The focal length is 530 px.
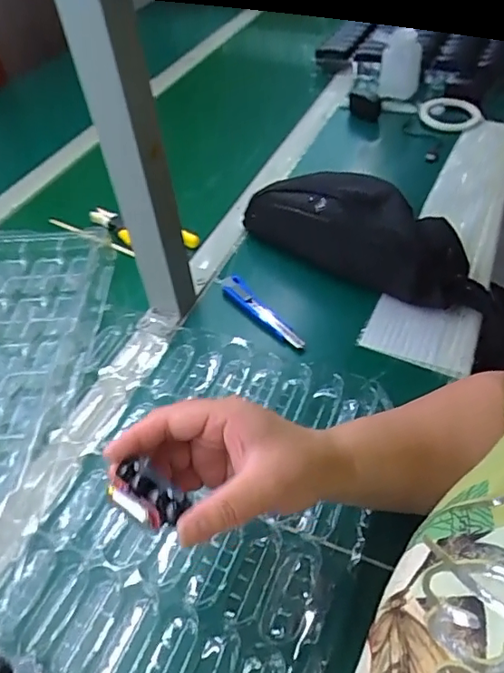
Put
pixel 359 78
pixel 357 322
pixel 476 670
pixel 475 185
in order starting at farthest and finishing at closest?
pixel 359 78 > pixel 475 185 > pixel 357 322 > pixel 476 670

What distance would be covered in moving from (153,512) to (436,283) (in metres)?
0.392

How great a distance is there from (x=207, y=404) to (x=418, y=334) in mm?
295

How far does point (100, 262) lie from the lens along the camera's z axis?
623 millimetres

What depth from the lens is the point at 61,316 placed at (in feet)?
1.822

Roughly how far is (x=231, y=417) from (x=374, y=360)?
250 mm

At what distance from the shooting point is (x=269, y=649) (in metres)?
0.366

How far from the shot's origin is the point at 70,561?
0.410 meters

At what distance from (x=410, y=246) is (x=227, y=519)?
38.6 cm

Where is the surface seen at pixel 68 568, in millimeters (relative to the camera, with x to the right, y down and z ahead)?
(-142, 179, 409)

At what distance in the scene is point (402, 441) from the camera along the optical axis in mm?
374

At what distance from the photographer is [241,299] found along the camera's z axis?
59.4 cm

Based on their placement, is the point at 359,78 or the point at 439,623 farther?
the point at 359,78

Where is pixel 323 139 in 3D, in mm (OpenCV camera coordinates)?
(108, -300, 807)

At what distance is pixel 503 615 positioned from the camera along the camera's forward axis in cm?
24.7

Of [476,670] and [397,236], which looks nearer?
[476,670]

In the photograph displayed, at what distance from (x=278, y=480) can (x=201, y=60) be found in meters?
0.983

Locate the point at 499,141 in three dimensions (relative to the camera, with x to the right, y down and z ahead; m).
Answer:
(0.364, -0.288, 0.781)

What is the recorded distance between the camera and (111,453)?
0.327 meters

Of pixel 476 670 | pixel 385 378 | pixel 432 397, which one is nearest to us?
pixel 476 670

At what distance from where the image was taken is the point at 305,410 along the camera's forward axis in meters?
0.492

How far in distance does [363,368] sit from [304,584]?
0.213 metres

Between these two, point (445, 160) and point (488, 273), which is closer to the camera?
point (488, 273)
